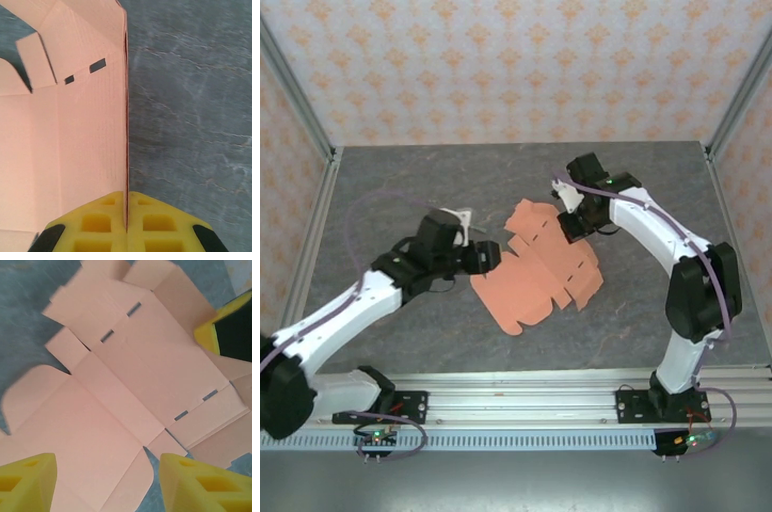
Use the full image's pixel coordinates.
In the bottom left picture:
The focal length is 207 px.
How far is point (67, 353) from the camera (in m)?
0.259
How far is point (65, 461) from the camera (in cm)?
24.6
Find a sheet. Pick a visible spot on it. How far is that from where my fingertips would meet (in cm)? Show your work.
Where the fingertips would meet: pixel (107, 462), depth ≈ 9.4 cm
Sheet: pixel (113, 391), depth ≈ 26.9 cm
Forward = object depth - fingertip depth = 26.9 - 9.4 = 17.5 cm
Right of the fingertips ≈ 0.9 cm
Down from the fingertips ≈ -2.8 cm
Straight-line distance = √(forward² + right² + down²) = √(17.5² + 0.9² + (-2.8)²) = 17.7 cm
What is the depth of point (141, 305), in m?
0.241
